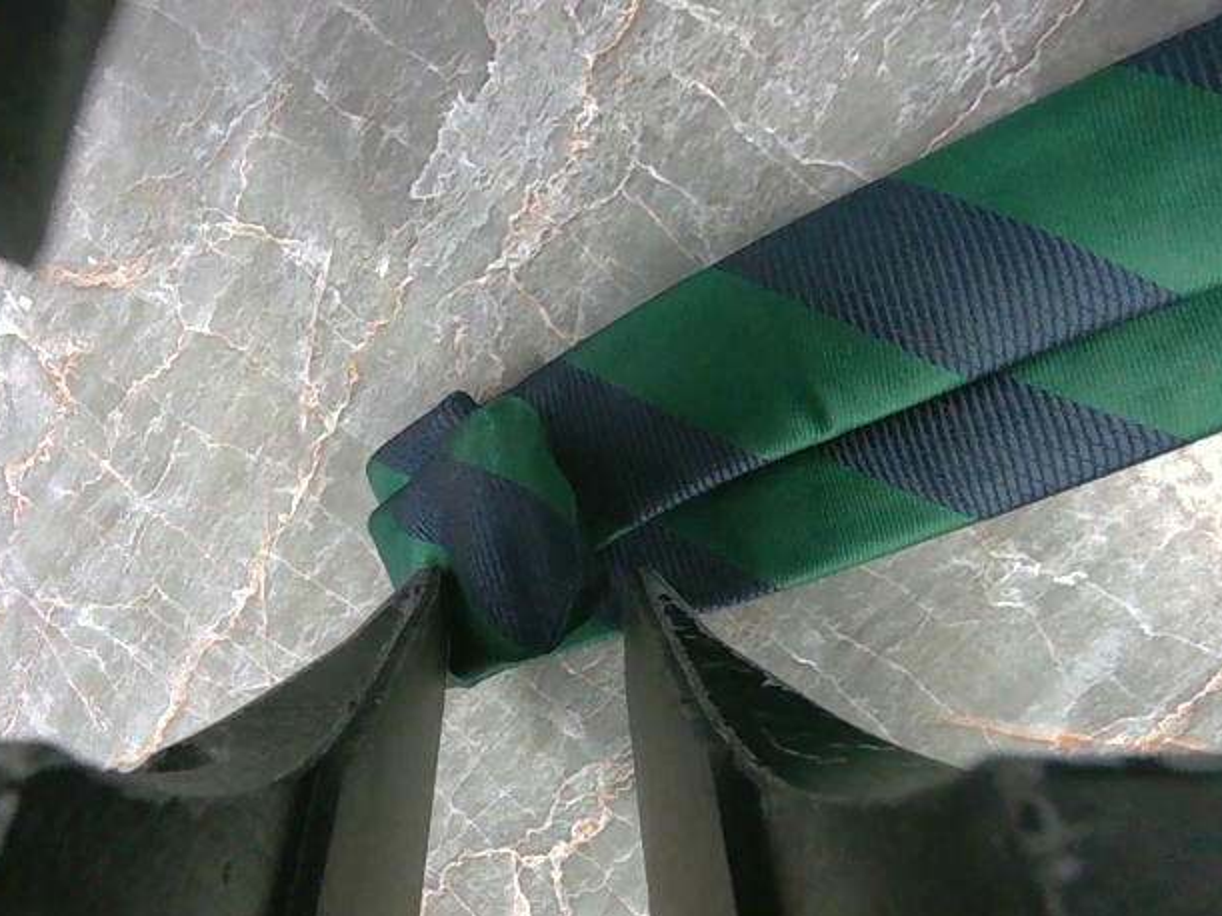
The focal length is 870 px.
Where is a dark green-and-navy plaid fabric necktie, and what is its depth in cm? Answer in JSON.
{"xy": [1097, 289], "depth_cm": 11.3}
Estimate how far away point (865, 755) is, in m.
0.073
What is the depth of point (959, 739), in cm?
13.9
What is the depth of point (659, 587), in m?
0.134
